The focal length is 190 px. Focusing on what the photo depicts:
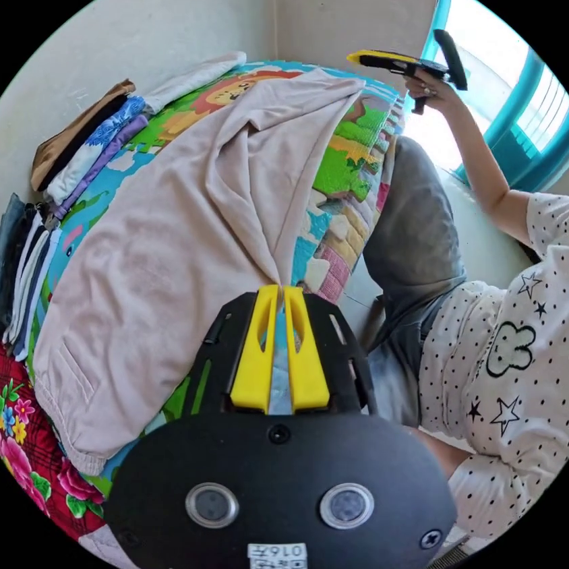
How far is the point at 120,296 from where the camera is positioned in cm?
20.9

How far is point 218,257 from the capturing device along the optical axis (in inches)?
9.54

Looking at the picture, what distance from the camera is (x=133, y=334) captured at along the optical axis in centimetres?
19.6

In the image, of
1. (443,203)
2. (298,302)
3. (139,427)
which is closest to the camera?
(298,302)

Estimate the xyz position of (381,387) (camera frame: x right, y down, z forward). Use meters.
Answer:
(0.214, 0.225, 0.350)

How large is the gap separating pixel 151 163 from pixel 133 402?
436 mm

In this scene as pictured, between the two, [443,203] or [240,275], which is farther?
[443,203]

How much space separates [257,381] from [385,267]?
1.684 feet

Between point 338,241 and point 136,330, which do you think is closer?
point 136,330

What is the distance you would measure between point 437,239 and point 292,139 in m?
0.402

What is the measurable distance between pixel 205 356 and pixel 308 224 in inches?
8.92

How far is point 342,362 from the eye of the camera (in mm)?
73

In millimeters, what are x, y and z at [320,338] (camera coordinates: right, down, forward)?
(17, 24, 84)

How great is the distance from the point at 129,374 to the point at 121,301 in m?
0.100

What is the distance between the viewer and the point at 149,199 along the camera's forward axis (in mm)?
264

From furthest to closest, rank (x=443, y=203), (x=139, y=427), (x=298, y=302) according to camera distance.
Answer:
(x=443, y=203), (x=139, y=427), (x=298, y=302)

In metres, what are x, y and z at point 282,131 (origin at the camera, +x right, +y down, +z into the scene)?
(-0.004, -0.288, 0.291)

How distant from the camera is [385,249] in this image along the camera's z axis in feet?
1.519

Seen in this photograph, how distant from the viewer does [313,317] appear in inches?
3.78

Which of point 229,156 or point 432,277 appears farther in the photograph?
point 432,277

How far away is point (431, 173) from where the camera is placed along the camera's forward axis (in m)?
0.336

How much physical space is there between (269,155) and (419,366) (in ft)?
1.692

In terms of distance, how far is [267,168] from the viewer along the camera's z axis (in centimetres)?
26.8
